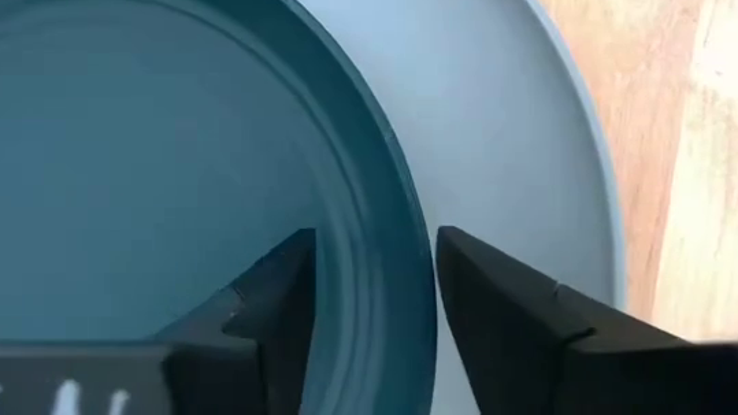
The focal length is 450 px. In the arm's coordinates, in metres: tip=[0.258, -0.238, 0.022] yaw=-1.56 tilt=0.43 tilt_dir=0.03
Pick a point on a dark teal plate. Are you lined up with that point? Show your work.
Dark teal plate: pixel (96, 128)
Spot straight below the gripper: (368, 244)
Offset right in the picture ~ -0.086 m
Offset up in the picture ~ 0.037 m
Picture right, in the arm's axes = (cos(yaw), sin(yaw)) = (cos(-1.56), sin(-1.56)) = (0.011, -1.000)
Picture up, in the arm's axes = (-sin(yaw), cos(yaw)) = (1.000, 0.011)
Move = offset right * picture right + offset up * picture up = -0.086 * (0.011, -1.000) + 0.037 * (1.000, 0.011) = (0.036, 0.086) m
Goal = tip + move = (0.258, -0.238) + (0.036, 0.086) = (0.294, -0.152) m
Distance to move = sqrt(0.036**2 + 0.086**2) = 0.093 m
Lined up (within 0.02 m)? 0.093 >= 0.02, so no
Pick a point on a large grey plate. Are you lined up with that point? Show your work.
Large grey plate: pixel (507, 100)
Spot straight below the gripper: (368, 244)
Offset right in the picture ~ 0.043 m
Offset up in the picture ~ 0.044 m
Picture right, in the arm's axes = (cos(yaw), sin(yaw)) = (cos(-1.56), sin(-1.56)) = (0.011, -1.000)
Picture up, in the arm's axes = (-sin(yaw), cos(yaw)) = (1.000, 0.011)
Move = offset right * picture right + offset up * picture up = 0.043 * (0.011, -1.000) + 0.044 * (1.000, 0.011) = (0.044, -0.043) m
Goal = tip + move = (0.258, -0.238) + (0.044, -0.043) = (0.302, -0.281) m
Distance to move = sqrt(0.044**2 + (-0.043)**2) = 0.062 m
Lined up (within 0.02 m)? 0.062 >= 0.02, so no
